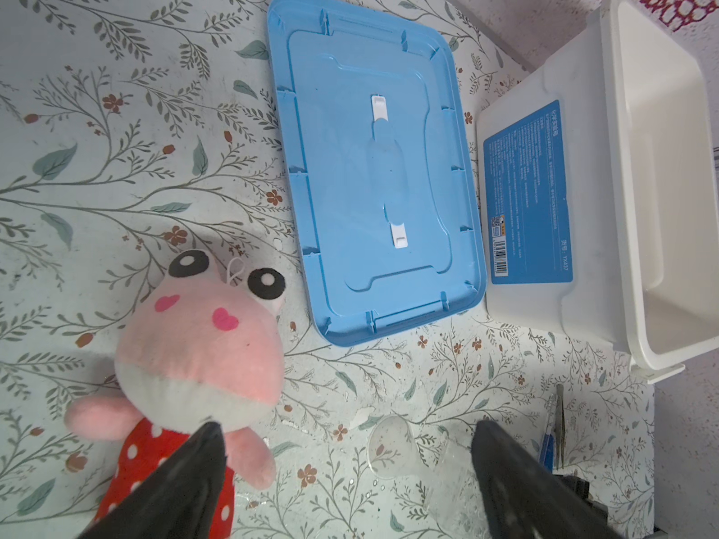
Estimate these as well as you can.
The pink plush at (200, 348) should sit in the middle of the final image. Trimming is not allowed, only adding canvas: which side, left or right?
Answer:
left
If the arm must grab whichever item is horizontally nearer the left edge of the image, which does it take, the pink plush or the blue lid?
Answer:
the pink plush
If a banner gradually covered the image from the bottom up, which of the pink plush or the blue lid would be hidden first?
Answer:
the pink plush
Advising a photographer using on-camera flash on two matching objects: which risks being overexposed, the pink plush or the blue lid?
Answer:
the pink plush
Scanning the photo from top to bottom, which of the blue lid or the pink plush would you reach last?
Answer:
the pink plush
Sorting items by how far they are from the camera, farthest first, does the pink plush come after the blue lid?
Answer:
yes
